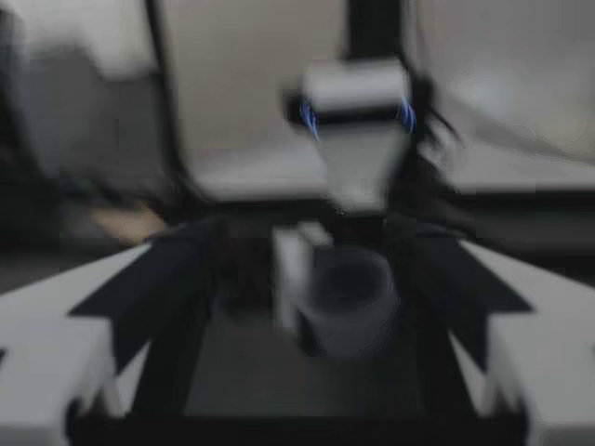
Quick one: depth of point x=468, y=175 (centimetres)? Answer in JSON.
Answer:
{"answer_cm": 91.9}
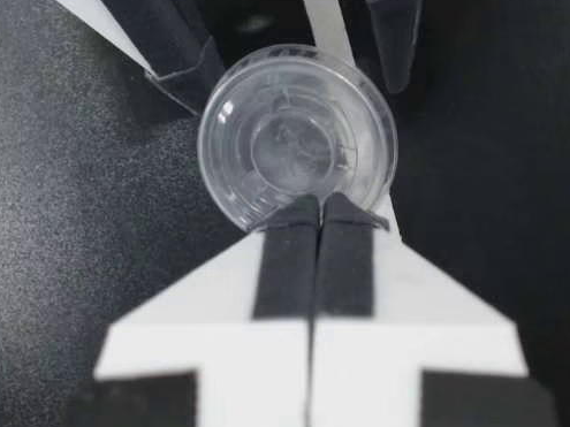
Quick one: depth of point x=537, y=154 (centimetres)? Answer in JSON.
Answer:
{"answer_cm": 18.6}
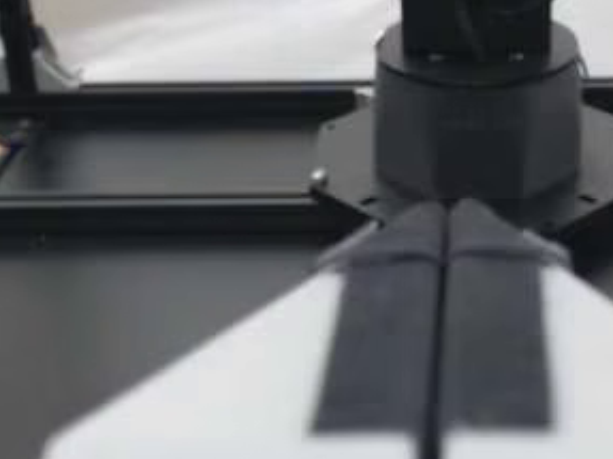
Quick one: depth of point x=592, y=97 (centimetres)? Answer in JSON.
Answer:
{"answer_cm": 97.9}
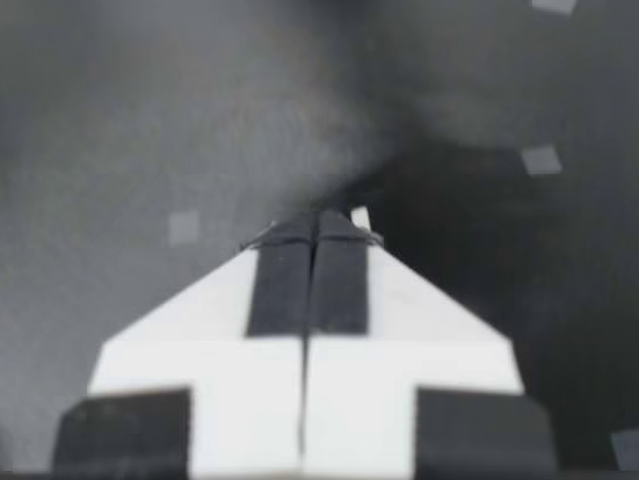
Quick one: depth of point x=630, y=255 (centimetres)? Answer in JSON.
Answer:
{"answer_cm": 38.7}
